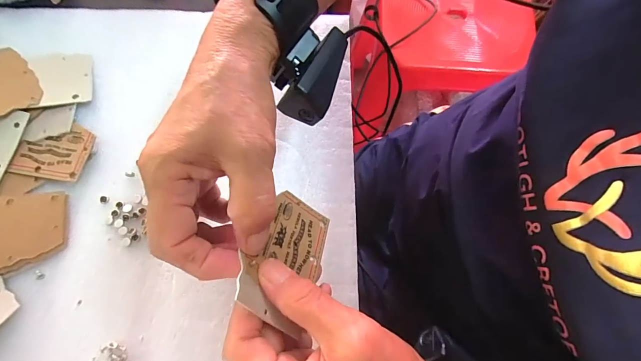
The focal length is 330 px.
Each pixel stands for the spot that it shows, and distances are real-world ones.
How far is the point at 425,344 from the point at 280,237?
141 millimetres

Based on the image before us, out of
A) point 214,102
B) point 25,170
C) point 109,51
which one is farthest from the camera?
point 109,51

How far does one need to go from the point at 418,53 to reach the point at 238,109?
1.889ft

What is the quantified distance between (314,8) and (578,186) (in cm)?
18.5

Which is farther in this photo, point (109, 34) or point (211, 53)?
point (109, 34)

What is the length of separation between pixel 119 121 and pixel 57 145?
0.05m

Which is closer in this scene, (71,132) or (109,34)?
(71,132)

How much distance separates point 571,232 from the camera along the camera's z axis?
7.48 inches

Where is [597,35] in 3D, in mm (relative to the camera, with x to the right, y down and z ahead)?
(136, -71, 164)

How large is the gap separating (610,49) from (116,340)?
13.69 inches

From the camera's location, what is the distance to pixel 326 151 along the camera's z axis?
28.7 cm

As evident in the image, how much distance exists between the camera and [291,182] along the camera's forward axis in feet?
0.90

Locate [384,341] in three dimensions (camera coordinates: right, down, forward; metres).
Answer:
(0.031, 0.078, 0.162)

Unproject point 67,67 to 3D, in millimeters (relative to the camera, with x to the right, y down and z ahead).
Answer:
(-226, -101, 299)

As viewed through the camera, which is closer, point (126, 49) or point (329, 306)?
point (329, 306)

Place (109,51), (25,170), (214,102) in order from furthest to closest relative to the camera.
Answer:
(109,51) > (25,170) > (214,102)

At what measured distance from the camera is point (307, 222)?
229 mm

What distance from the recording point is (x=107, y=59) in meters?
0.30

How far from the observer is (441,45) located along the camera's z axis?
25.70 inches

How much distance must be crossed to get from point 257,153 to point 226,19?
0.07 metres

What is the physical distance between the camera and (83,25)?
313mm

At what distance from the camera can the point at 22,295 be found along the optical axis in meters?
0.25

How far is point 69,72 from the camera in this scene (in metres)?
0.30
